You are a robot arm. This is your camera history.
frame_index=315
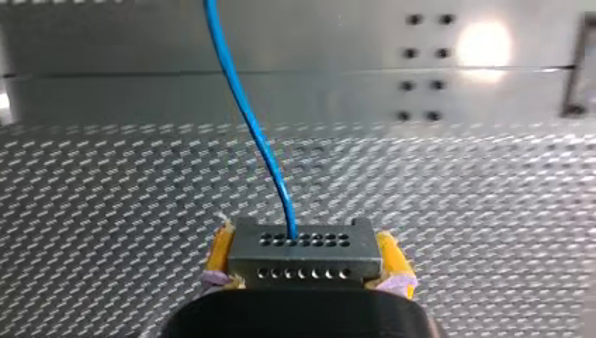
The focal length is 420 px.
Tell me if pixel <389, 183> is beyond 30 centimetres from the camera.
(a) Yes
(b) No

a

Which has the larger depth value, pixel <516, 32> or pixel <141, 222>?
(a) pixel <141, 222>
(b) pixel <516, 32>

a

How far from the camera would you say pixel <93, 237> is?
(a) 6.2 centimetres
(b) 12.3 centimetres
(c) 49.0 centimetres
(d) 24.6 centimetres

c

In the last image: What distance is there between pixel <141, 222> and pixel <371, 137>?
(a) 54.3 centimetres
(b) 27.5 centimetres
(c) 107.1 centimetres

b

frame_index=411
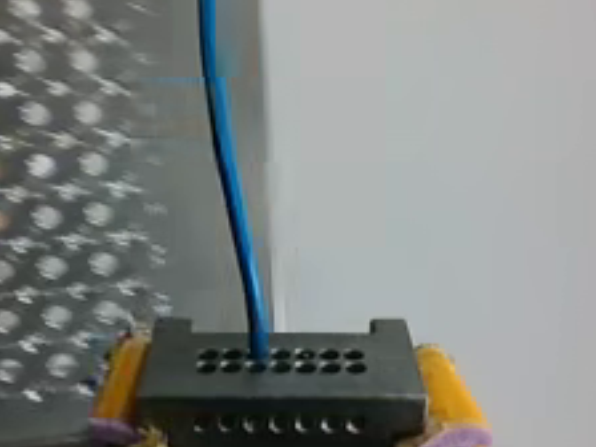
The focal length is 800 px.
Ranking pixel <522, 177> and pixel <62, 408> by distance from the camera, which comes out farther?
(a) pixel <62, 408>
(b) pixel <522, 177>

b

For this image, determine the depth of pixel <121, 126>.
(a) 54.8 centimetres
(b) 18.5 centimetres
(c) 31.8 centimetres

c

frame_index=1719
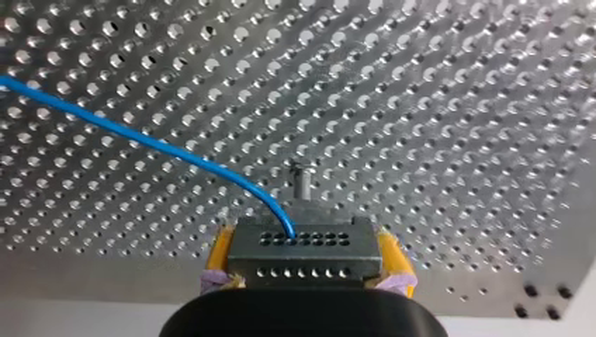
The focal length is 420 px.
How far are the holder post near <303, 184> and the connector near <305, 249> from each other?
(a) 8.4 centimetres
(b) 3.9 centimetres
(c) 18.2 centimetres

c

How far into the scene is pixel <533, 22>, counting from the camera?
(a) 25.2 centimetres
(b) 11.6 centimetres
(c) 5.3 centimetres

a

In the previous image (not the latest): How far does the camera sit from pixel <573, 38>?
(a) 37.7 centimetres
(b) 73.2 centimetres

a

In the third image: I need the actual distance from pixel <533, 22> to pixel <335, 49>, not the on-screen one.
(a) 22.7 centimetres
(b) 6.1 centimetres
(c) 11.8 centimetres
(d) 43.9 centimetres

c

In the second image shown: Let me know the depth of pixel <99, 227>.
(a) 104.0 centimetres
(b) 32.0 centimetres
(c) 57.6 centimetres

b

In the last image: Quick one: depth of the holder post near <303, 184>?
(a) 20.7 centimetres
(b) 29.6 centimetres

b

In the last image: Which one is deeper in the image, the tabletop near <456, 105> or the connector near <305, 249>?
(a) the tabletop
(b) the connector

a

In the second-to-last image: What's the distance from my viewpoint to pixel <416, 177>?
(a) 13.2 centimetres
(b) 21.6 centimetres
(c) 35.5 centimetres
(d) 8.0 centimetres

c

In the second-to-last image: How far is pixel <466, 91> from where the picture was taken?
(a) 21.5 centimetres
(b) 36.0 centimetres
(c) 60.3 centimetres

b

